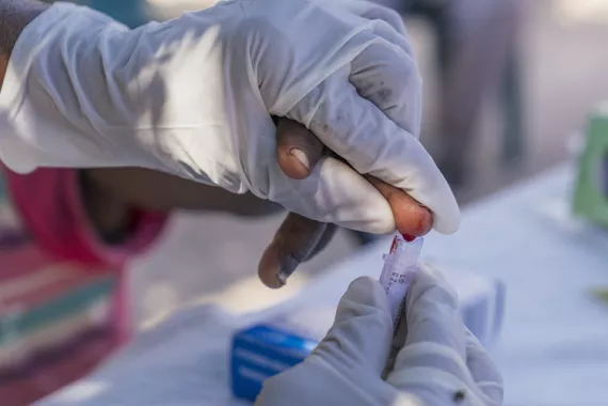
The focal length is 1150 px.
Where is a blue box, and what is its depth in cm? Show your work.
Position in the image: (264, 357)
Opposite edges: (230, 377), (299, 336)
Span in pixels = √((299 - 230)² + (377 - 336)²) = 80 px
Physical span ≈ 4.0 cm
Depth = focal length × physical span / span in pixels = 1150 × 4.0 / 80 = 57.5 cm
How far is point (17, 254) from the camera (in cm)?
77.3
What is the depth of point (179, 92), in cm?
50.3
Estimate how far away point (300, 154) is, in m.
0.479
